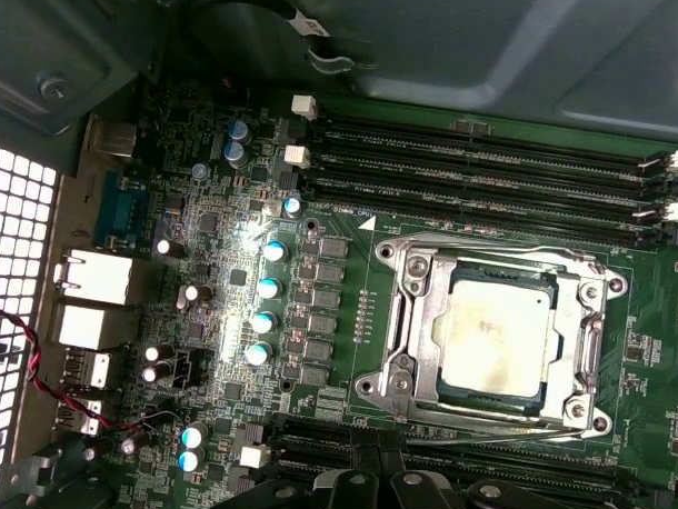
Prompt: For the log: distance between the green circuit board at 210,358 and the surface at 539,106?
[1] 6.6 in [2] 9.3 in
Response: [1]

Prompt: What's the distance between the surface at 630,371 and the surface at 153,97?
[1] 2.4 in [2] 17.3 in [3] 4.7 in [4] 9.0 in
Response: [4]

Prompt: I want to know how far the green circuit board at 210,358 is from the camera.
[1] 12.0 in [2] 2.5 in [3] 4.2 in [4] 7.1 in
Response: [4]

Prompt: Can you estimate how far the surface at 11,16 is from the surface at 499,157?
[1] 12.7 in [2] 6.4 in
Response: [2]

Prompt: Give me the depth of the surface at 499,157.
[1] 13.3 in [2] 24.9 in [3] 7.1 in [4] 3.8 in
Response: [3]

Prompt: Camera-to-surface at 655,441 range?
[1] 6.7 in [2] 13.7 in [3] 1.6 in [4] 3.3 in
Response: [1]

